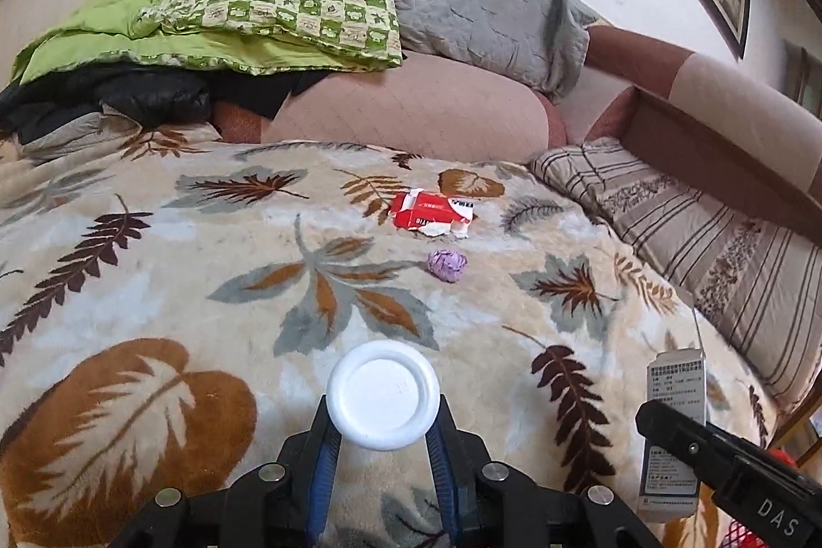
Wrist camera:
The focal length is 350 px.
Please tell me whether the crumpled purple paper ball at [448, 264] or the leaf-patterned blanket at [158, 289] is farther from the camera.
the crumpled purple paper ball
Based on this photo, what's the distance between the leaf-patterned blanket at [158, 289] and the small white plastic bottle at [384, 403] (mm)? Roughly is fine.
186 mm
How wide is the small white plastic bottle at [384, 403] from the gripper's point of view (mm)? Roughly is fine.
32 mm
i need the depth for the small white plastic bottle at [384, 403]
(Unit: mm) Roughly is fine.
98 mm
